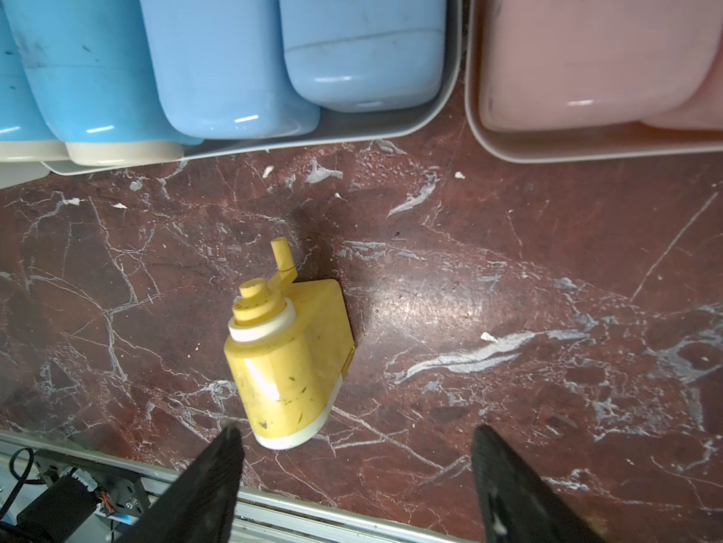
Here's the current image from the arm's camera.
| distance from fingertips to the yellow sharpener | 6.9 cm |
